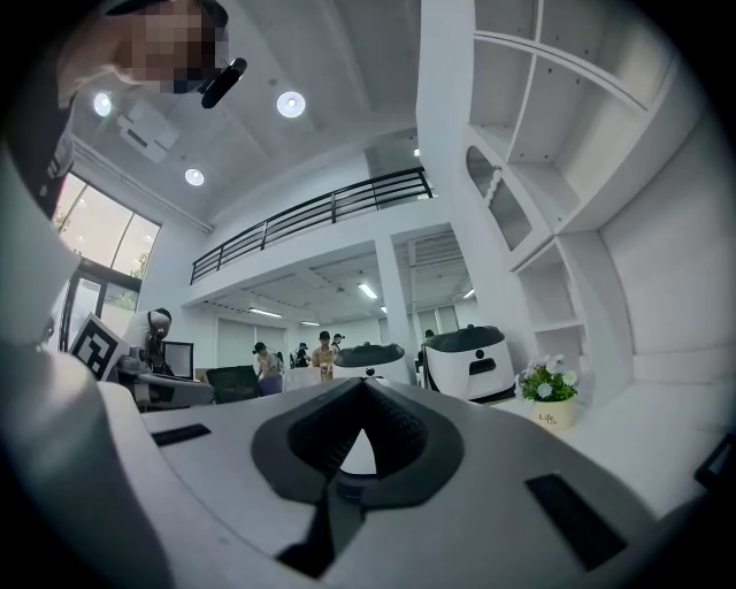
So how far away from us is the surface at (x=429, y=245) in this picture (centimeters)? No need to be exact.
Roughly 288cm from the viewpoint.
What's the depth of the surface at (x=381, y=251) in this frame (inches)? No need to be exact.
I'd estimate 83in.
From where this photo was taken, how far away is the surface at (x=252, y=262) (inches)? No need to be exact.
109in or so.
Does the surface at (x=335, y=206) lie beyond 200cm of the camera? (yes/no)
yes
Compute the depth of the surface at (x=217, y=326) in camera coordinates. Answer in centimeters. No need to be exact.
It's about 437cm away.
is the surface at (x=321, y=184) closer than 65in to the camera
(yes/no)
no
